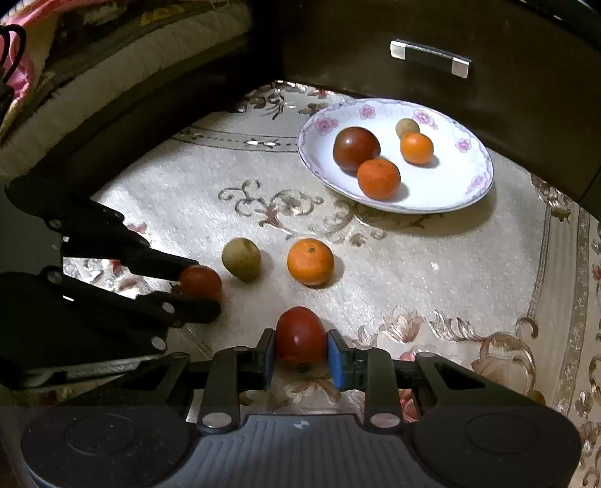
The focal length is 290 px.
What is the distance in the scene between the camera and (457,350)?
0.496ft

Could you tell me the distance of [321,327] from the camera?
0.444 feet

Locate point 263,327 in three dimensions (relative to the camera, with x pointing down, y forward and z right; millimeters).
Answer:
(53, 176, -23)

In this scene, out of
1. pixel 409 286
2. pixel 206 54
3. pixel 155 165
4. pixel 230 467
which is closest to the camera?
pixel 230 467

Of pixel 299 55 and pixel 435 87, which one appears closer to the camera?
pixel 435 87

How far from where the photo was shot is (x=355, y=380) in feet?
0.30

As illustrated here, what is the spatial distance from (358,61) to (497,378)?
0.36 metres

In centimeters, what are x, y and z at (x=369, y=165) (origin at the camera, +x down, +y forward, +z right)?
(-6.3, 21.5, 5.4)

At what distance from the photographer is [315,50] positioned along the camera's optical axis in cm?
32.9

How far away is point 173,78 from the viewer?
31.4cm

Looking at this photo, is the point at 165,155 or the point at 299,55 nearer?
the point at 165,155

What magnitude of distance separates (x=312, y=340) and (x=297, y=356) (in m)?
0.01

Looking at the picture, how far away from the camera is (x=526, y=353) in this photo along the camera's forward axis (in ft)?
0.46

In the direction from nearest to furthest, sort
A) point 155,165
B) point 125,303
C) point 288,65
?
point 125,303
point 155,165
point 288,65

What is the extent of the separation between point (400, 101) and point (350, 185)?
142 millimetres

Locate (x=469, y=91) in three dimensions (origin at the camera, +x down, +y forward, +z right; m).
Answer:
(-0.171, 0.241, 0.181)

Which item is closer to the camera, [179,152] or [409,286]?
[409,286]

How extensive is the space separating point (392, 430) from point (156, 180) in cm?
30.9

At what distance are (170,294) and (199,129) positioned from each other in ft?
0.90

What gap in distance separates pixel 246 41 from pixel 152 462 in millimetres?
503

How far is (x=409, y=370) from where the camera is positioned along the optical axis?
0.08 metres

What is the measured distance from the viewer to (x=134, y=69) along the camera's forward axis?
26.2cm

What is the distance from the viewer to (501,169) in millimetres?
244
